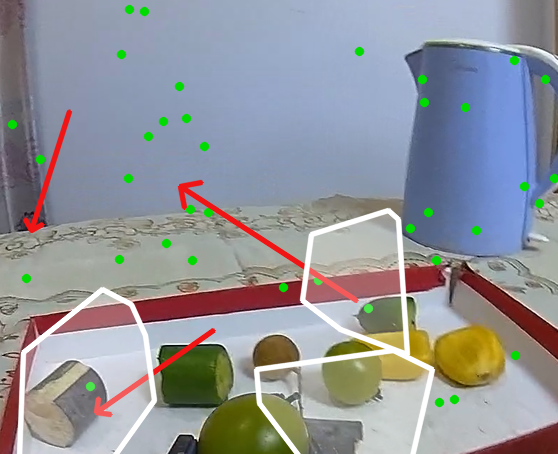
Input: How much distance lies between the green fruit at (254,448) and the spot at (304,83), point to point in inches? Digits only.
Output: 44.7
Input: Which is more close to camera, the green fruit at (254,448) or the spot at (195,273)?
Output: green fruit at (254,448)
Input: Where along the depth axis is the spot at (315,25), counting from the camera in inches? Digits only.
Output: 45.1
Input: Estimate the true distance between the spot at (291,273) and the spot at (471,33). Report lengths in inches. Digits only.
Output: 33.2
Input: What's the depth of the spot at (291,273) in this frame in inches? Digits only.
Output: 18.5
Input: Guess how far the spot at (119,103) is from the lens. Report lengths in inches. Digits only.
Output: 49.1
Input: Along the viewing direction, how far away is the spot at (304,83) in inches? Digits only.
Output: 46.9
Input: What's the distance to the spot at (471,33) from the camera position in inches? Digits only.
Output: 41.1
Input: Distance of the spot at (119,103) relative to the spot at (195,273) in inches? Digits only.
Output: 35.5
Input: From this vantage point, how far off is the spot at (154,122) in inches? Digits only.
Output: 49.3
